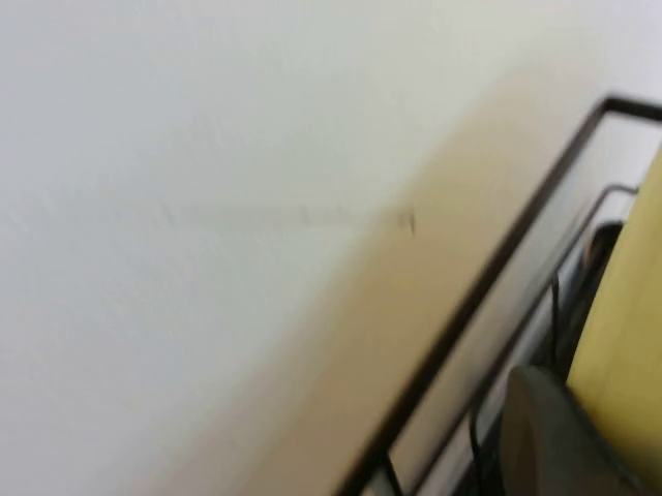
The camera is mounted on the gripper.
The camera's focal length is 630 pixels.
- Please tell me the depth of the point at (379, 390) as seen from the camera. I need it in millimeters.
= 248
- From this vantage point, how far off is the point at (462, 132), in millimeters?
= 243
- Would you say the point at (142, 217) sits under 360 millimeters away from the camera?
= yes
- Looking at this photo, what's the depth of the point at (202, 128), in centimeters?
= 15.5
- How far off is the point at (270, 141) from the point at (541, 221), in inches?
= 7.7
